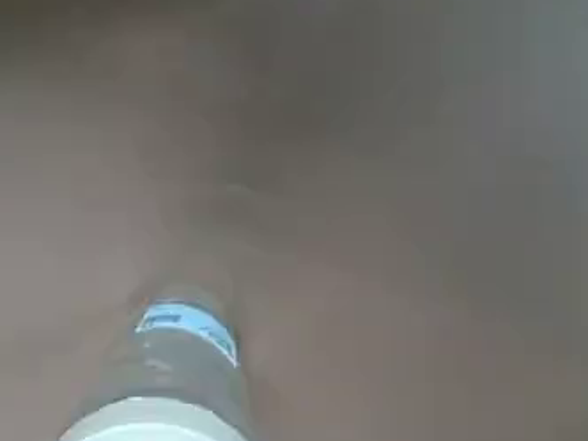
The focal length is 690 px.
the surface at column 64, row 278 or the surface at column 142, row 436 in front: The surface at column 142, row 436
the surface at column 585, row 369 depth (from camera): 401 millimetres
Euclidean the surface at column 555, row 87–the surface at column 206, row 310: 217 millimetres
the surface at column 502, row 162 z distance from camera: 387 millimetres
